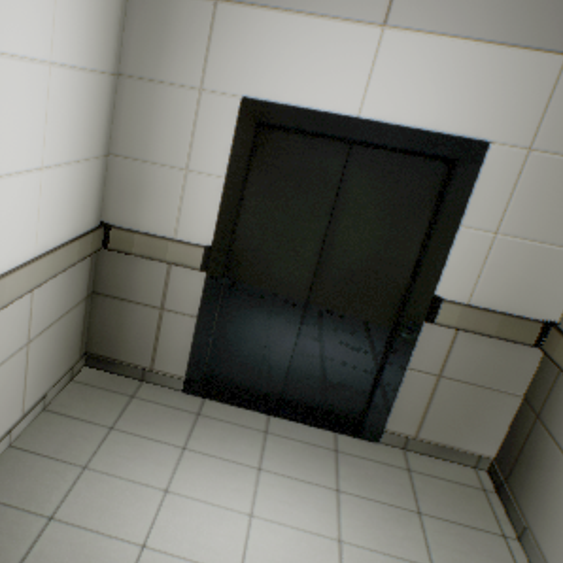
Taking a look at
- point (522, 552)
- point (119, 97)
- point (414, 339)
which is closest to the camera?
point (522, 552)

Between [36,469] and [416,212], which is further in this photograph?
[416,212]

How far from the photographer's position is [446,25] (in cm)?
391

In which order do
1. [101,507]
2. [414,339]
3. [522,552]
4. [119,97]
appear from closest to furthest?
[101,507]
[522,552]
[119,97]
[414,339]

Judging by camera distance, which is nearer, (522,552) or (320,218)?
(522,552)

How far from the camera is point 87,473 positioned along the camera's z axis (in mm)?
3248

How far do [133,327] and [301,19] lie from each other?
7.48ft

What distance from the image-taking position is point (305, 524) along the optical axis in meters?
3.36

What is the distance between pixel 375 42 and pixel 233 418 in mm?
2549

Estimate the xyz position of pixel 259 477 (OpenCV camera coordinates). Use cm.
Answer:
(-14, 123, 370)

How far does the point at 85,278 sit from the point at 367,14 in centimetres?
238

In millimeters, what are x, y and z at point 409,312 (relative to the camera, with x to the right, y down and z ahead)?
(812, 239, 4286)

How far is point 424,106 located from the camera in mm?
4018

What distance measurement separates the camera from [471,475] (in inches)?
175

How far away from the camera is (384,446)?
14.8ft

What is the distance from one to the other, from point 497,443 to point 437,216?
5.51 feet

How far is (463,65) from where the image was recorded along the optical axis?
3960 millimetres

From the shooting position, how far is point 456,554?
3485 mm

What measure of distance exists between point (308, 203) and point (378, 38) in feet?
3.32

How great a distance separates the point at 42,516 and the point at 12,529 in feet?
0.59

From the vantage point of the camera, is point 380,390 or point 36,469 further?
point 380,390

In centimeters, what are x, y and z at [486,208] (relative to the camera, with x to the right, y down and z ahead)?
(121, -41, 414)

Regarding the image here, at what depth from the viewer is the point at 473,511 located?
13.1 feet
